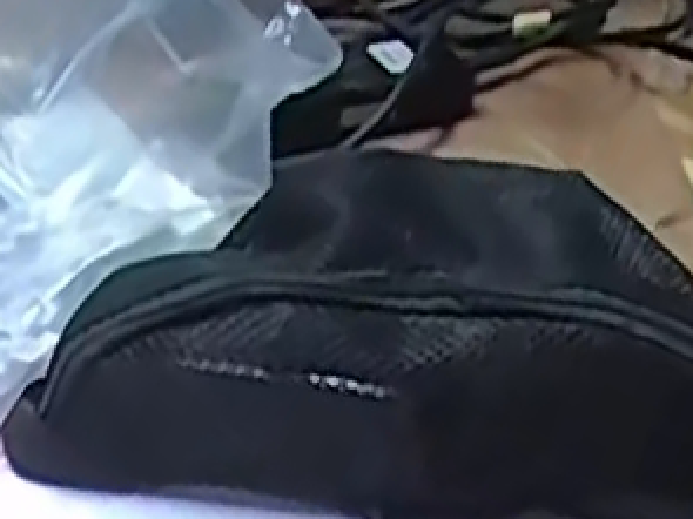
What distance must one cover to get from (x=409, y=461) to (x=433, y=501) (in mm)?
17

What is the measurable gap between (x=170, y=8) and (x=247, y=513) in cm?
20.0

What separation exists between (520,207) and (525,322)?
0.290ft

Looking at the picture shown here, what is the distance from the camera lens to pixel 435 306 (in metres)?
0.494

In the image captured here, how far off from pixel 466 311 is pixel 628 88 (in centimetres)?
44.9

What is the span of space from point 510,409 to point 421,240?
0.086m

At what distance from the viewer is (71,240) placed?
64.2cm

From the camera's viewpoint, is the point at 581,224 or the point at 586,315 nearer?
the point at 586,315

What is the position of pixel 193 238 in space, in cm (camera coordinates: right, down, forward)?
(-6.6, -0.9, 63.1)

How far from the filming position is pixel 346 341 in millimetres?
492

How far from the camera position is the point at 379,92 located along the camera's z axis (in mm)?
779

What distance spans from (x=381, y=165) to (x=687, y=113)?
34.2cm

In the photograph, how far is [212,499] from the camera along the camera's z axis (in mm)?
524

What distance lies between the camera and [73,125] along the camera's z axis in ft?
2.188

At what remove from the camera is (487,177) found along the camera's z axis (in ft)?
1.922

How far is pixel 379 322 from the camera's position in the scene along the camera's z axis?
493 millimetres

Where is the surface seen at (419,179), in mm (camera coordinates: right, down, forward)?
(30, -33, 583)

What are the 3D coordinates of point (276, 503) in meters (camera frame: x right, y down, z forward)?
(-0.025, 0.088, 0.519)

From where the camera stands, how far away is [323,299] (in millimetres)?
493
